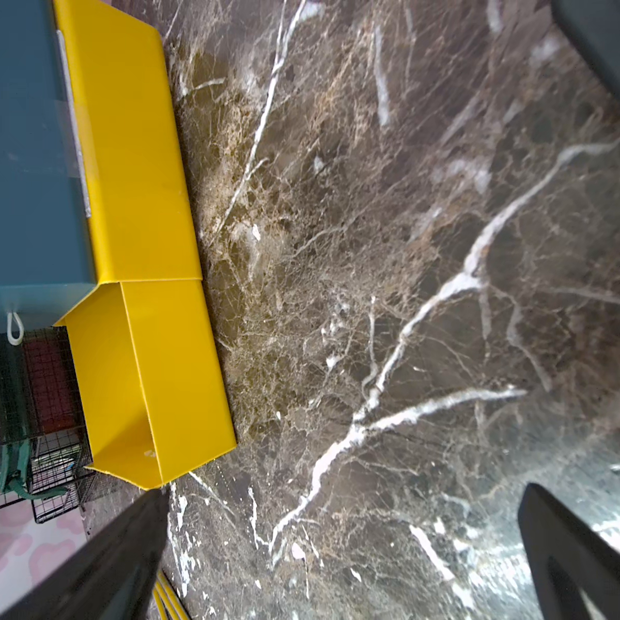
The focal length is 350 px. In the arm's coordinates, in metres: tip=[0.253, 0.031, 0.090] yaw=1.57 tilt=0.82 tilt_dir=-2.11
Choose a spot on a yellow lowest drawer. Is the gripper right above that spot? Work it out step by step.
Yellow lowest drawer: pixel (159, 424)
Spot straight below the gripper: (461, 422)
Error right in the picture ≈ -0.184 m
Error up in the picture ≈ -0.034 m
Picture right, in the arm's axes = (cos(yaw), sin(yaw)) = (cos(1.57), sin(1.57)) = (0.001, 1.000)
Picture up, in the arm's axes = (-sin(yaw), cos(yaw)) = (-1.000, 0.001)
Move = error right × picture right + error up × picture up = -0.184 × (0.001, 1.000) + (-0.034) × (-1.000, 0.001) = (0.034, -0.184) m
Target = tip + move = (0.253, 0.031) + (0.034, -0.184) = (0.287, -0.153) m
Length of the move = √(0.034² + (-0.184)²) = 0.187 m
Lined up (within 0.02 m)? 0.187 ≥ 0.02, so no
